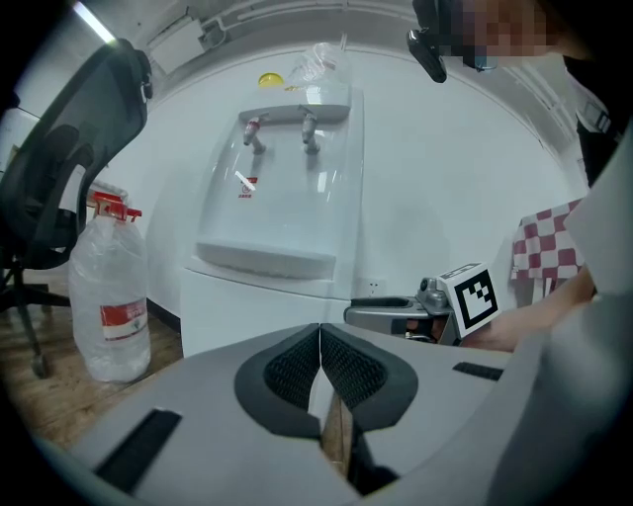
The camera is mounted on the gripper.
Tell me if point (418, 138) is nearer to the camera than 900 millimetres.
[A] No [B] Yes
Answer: B
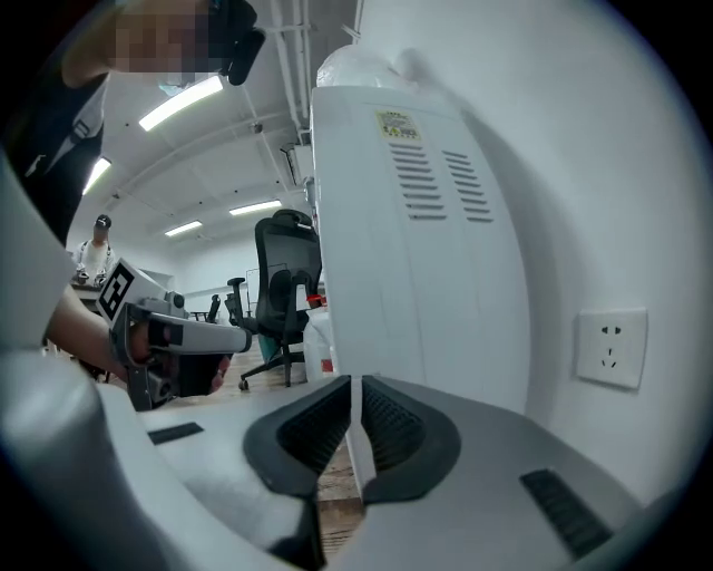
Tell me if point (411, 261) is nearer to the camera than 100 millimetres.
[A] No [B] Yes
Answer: A
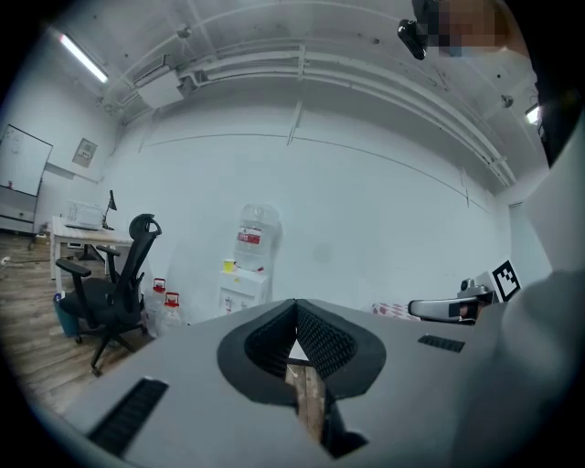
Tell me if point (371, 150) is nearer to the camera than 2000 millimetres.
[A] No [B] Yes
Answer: B
